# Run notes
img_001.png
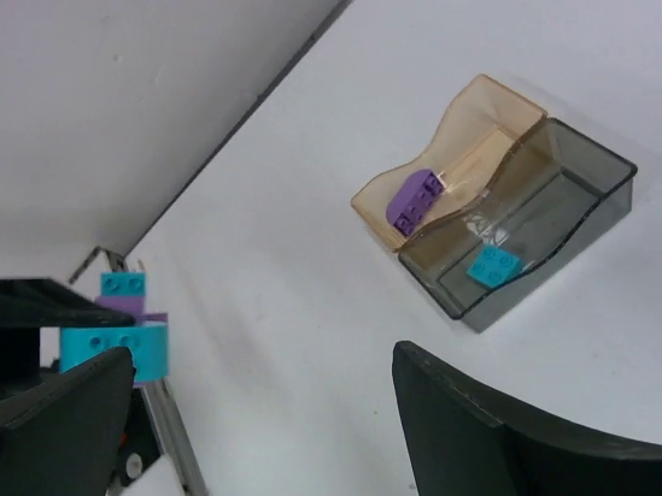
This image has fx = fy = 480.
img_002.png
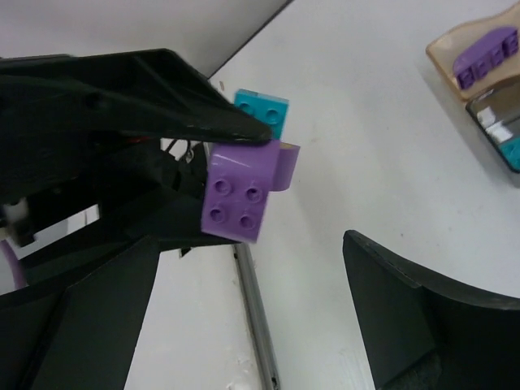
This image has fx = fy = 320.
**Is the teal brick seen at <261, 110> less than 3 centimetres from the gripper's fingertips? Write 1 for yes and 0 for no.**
0

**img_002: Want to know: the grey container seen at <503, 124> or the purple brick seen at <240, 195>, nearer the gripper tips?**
the purple brick

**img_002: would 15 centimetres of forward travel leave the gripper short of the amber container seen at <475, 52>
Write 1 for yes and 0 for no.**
1

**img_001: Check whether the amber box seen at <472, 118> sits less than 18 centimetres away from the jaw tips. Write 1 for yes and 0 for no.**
0

